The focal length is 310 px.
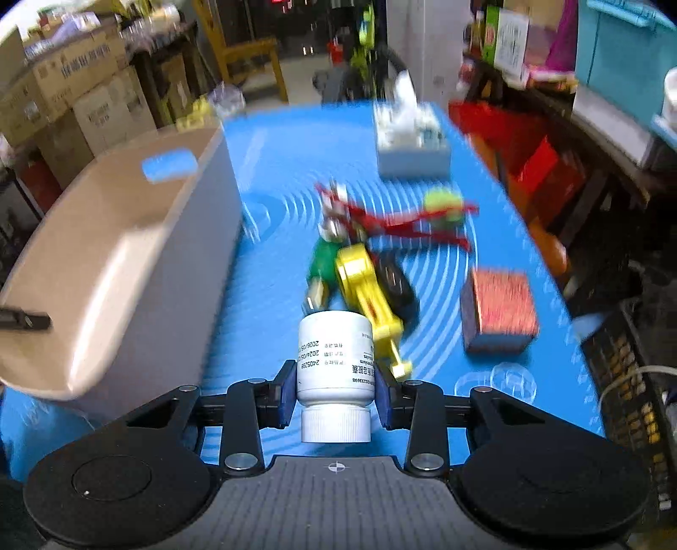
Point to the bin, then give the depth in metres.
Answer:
(127, 254), 0.348 metres

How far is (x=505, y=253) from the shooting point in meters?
0.30

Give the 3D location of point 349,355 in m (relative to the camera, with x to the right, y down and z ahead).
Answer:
(0.005, 0.023, 0.124)

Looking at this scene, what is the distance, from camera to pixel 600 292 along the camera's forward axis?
62.3 centimetres

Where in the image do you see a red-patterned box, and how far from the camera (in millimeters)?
[499,313], 217 millimeters

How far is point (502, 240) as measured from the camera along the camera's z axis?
1.007ft

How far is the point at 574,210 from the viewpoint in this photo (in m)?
0.58

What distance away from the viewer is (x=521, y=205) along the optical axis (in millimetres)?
618

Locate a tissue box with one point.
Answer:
[412,147]

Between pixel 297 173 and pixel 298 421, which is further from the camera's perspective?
pixel 297 173

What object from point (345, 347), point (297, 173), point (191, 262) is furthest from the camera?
point (297, 173)

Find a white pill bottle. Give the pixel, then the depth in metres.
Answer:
(334, 360), 0.123 metres

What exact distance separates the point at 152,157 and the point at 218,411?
356mm

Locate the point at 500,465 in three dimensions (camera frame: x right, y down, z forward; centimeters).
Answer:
(3.3, 3.4, 5.1)

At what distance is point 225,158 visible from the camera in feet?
0.91

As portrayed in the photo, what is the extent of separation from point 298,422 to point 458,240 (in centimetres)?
22.9

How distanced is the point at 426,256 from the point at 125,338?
265 mm

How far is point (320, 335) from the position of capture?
0.422 ft

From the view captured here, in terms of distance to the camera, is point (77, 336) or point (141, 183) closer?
point (77, 336)

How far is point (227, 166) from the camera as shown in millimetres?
282

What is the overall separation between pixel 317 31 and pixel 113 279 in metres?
3.18
